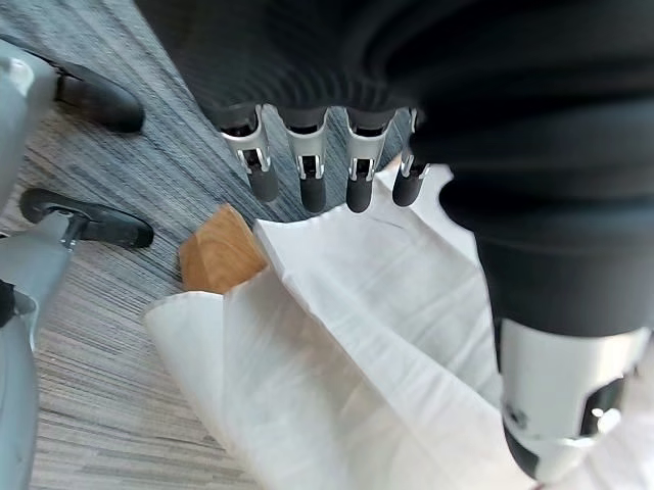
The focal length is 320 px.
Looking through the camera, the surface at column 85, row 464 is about 76 cm away.
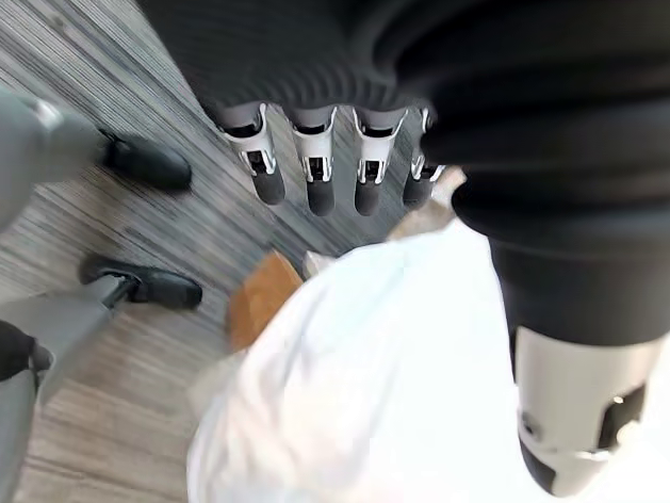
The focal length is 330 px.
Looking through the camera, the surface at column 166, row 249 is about 60 cm away.
